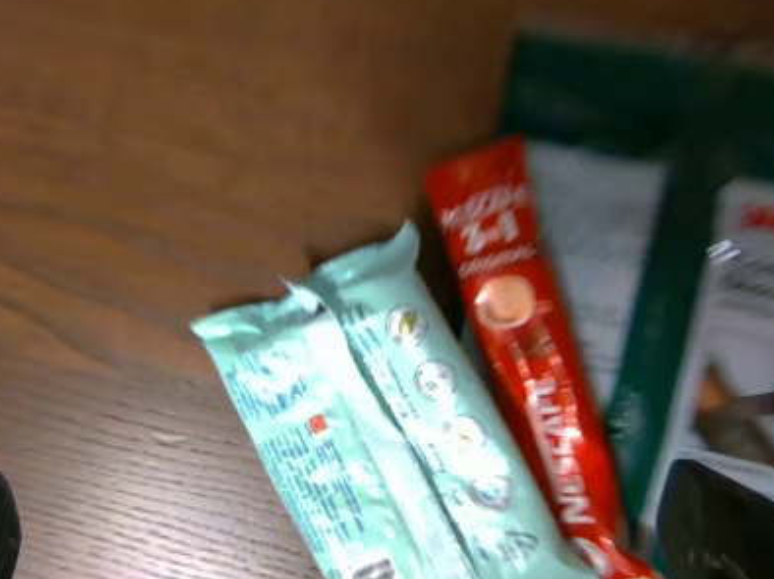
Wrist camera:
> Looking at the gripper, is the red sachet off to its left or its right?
right
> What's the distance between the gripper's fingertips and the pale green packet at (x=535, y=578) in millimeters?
127
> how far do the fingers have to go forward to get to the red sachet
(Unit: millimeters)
130
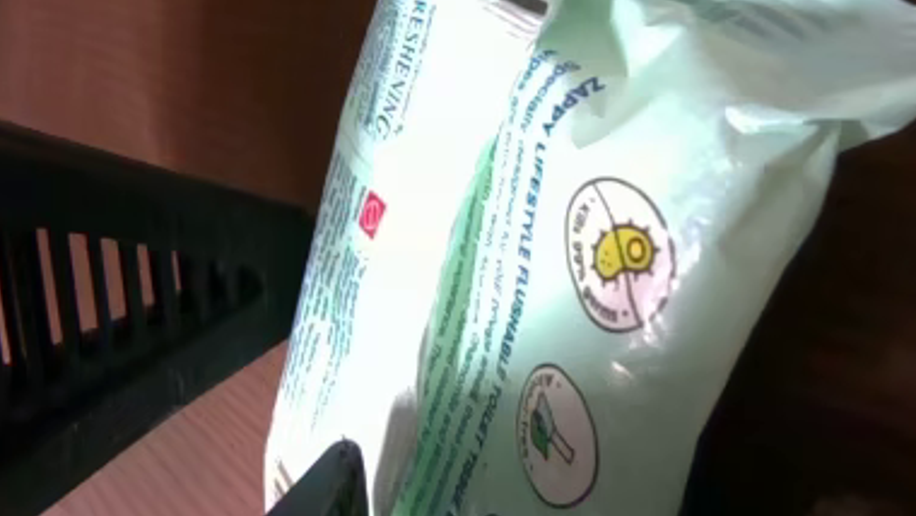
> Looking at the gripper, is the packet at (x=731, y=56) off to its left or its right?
right
